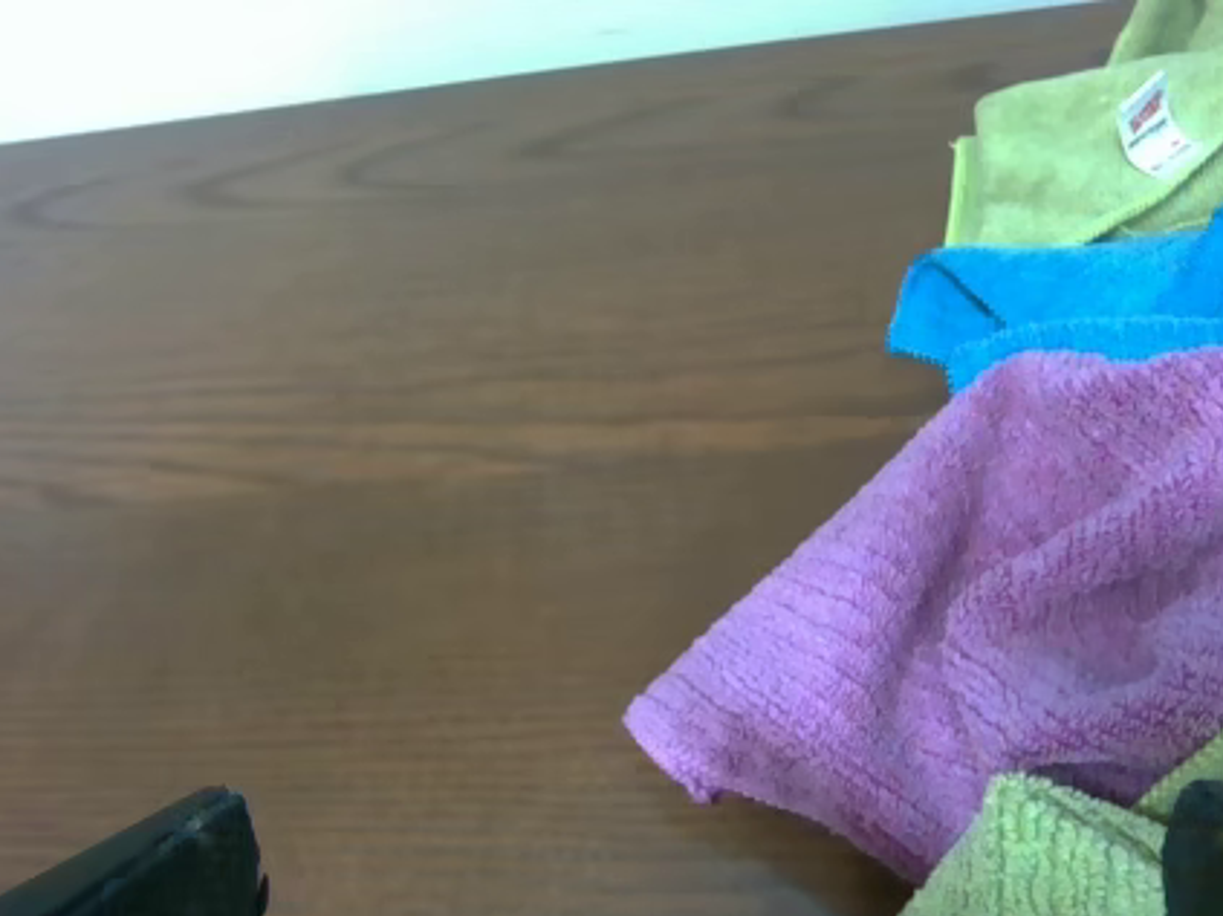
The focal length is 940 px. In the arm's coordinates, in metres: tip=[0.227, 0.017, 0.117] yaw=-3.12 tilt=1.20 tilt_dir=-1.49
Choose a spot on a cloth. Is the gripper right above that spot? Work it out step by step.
Cloth: at (1198, 145)
Going straight down, the gripper lands: below the image
Error right in the image ≈ 0.169 m
Error up in the image ≈ 0.292 m
Image right, in the arm's axes = (cos(yaw), sin(yaw)) = (cos(-3.12), sin(-3.12)) = (-1.000, -0.022)
Image up, in the arm's axes = (-sin(yaw), cos(yaw)) = (0.022, -1.000)
Move = error right × image right + error up × image up = 0.169 × (-1.000, -0.022) + 0.292 × (0.022, -1.000) = (-0.163, -0.296) m
Target = tip + move = (0.227, 0.017) + (-0.163, -0.296) = (0.064, -0.279) m
Length of the move = √((-0.163)² + (-0.296)²) = 0.338 m
Lined up (within 0.02 m)? 0.338 ≥ 0.02, so no
